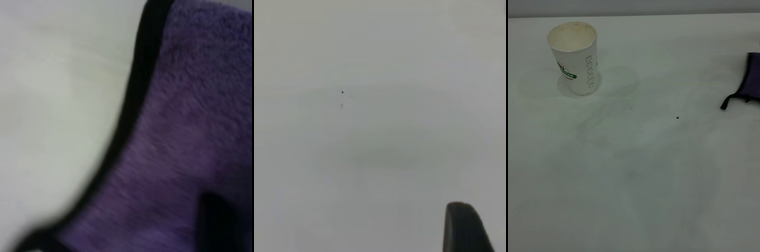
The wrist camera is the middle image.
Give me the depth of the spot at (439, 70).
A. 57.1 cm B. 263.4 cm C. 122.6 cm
A
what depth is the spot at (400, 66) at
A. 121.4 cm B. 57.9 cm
B
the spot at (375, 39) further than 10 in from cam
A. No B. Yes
B
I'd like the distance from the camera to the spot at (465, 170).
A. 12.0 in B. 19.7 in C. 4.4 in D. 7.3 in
B
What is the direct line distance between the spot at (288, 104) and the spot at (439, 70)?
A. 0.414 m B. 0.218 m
B
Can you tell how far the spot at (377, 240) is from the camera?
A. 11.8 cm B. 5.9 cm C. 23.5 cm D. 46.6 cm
D
